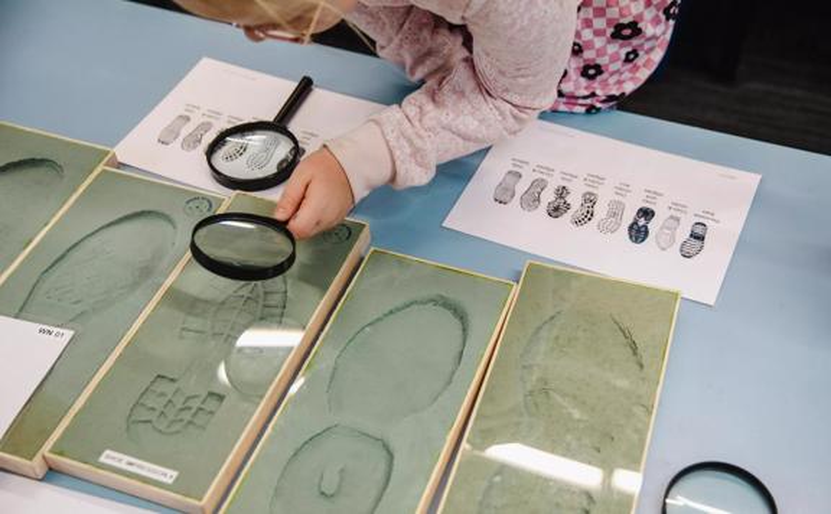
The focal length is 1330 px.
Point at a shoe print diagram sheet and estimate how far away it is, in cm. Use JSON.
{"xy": [609, 208], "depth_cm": 126.8}
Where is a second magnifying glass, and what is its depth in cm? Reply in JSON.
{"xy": [258, 149], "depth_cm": 133.1}
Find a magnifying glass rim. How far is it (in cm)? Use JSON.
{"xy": [241, 267], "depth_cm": 114.5}
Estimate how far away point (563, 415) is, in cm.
109.8
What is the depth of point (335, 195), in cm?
121.0
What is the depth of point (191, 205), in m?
1.26
